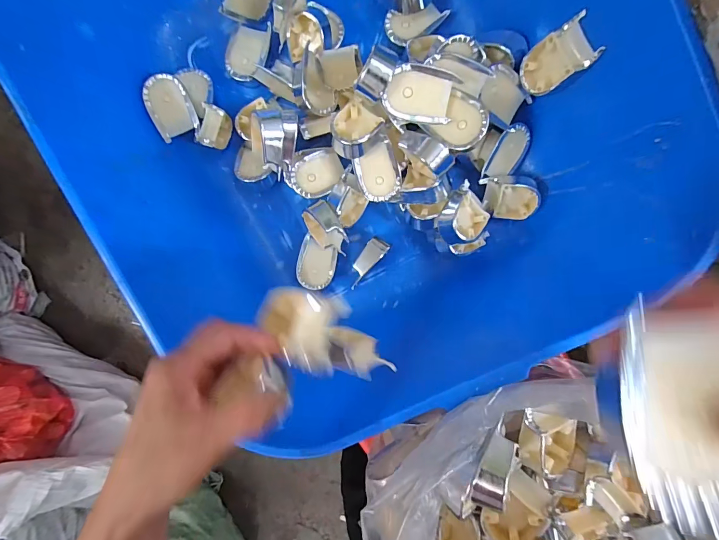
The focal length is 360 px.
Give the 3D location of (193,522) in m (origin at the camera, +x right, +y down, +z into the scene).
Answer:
(-0.408, 0.621, 0.885)

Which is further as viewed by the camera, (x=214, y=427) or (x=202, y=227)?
(x=202, y=227)

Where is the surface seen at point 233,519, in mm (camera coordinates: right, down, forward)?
(-354, 701, 1014)

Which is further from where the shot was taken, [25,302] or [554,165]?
[25,302]

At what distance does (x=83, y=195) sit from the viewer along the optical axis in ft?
1.08

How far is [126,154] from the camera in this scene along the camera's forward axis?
0.39 m

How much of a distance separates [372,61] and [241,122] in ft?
0.64

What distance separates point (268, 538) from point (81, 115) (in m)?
1.13

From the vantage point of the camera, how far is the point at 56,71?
357 mm

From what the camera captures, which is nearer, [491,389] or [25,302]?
[491,389]

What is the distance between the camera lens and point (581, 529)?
12.73 inches

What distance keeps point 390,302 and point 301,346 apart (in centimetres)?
25.0

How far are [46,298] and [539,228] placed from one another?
4.047ft

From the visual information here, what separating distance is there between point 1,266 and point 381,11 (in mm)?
1131

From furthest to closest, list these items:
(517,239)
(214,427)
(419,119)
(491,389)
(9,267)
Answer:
(9,267)
(517,239)
(419,119)
(491,389)
(214,427)

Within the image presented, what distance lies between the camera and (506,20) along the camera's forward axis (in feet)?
1.29

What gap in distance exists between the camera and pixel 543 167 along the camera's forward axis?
1.408ft

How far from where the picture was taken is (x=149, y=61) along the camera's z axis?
43.9 centimetres

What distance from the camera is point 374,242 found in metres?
0.44

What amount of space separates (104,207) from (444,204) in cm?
34.8

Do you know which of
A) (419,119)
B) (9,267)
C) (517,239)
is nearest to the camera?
(419,119)

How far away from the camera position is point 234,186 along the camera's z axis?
472mm

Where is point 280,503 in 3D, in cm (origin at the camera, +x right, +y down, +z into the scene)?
(-22.3, 65.7, 101.5)
